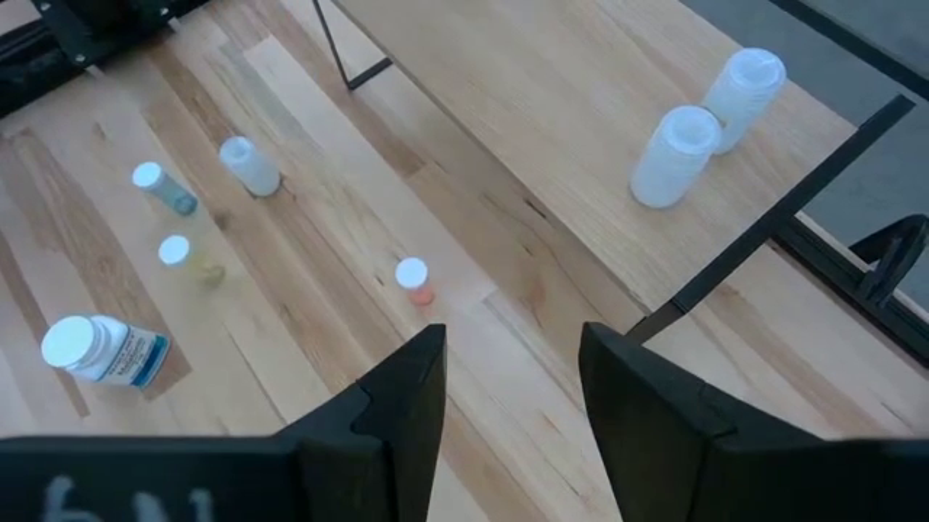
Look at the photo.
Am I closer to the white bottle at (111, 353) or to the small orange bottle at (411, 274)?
The small orange bottle
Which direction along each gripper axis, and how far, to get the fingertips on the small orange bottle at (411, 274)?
5.7 cm left, 8.7 cm down, 25.9 cm forward
